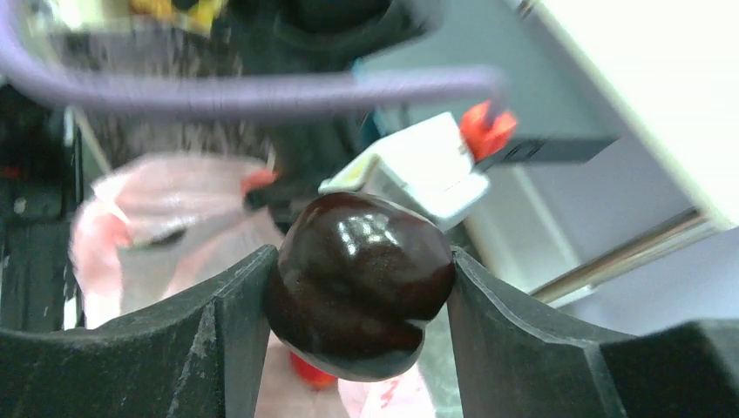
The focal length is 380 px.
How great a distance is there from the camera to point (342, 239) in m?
0.115

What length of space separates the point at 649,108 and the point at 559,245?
320 mm

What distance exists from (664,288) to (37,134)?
86.3cm

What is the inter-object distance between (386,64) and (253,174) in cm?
13.8

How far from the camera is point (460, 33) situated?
1.257 ft

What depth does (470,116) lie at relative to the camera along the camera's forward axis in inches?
6.92

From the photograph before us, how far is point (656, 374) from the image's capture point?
0.040m

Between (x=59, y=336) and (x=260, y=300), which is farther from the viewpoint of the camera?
(x=260, y=300)

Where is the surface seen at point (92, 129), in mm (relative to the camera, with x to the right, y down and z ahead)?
(-245, -67, 323)

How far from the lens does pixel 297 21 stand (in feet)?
0.637

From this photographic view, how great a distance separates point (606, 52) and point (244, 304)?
47.4cm

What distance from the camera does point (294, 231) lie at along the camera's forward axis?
0.409ft

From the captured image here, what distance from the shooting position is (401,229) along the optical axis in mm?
118

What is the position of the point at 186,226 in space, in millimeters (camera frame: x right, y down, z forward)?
(-121, 12, 239)

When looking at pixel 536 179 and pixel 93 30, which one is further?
pixel 536 179

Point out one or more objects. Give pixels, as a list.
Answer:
- red fruit [315, 370]

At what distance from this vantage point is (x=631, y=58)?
40.9 centimetres

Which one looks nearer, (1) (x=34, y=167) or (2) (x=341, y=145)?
(2) (x=341, y=145)
